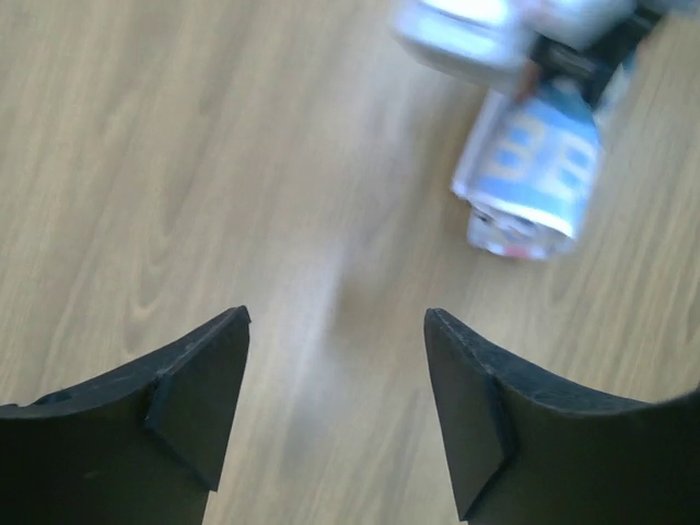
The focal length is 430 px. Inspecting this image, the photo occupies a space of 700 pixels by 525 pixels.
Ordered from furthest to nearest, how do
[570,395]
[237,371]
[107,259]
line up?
[107,259], [237,371], [570,395]

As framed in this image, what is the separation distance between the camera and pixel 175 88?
318mm

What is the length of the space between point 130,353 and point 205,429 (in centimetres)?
25.4

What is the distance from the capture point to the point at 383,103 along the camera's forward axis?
11.96 inches

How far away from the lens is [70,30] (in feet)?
1.066

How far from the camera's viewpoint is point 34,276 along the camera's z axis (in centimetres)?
32.8

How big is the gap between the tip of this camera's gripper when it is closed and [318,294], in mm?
161

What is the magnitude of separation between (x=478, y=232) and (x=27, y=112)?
13.90 inches

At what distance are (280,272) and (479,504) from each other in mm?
240

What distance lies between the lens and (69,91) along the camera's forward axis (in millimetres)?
325

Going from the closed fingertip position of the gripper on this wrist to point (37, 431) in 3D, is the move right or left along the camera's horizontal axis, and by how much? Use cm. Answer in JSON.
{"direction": "left", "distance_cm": 3.2}

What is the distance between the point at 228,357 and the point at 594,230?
267mm

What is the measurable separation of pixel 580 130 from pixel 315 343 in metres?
0.216

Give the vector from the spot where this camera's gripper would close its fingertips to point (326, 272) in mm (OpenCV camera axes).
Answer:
(-13, -13, 159)

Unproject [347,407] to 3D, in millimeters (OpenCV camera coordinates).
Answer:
(-4, 100, 308)

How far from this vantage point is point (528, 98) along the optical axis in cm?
25.0

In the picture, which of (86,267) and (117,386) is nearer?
(117,386)

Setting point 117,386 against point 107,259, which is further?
point 107,259

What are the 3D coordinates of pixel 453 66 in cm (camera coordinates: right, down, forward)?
(3.3, -6.7, 14.1)

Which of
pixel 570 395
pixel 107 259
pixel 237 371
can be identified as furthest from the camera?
pixel 107 259

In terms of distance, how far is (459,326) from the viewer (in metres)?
0.121

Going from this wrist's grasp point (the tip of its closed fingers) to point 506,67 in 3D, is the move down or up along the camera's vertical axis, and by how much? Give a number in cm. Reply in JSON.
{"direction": "up", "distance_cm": 7.8}

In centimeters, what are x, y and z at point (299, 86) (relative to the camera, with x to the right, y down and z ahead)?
(-3.9, -13.2, 30.9)

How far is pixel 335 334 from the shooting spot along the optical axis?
308 millimetres

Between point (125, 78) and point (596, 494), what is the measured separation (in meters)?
0.378

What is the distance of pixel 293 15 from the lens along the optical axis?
30.9cm

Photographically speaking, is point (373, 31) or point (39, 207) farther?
point (39, 207)
